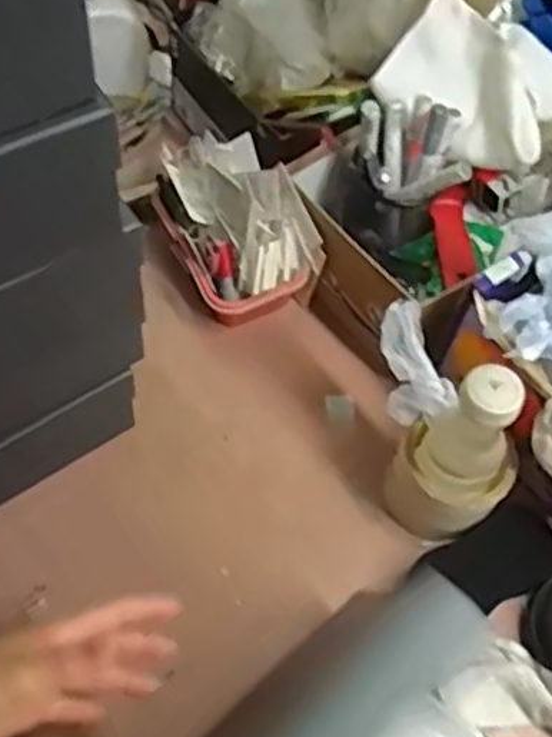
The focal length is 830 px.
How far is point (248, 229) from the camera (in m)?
0.726
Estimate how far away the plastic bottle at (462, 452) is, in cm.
61.6
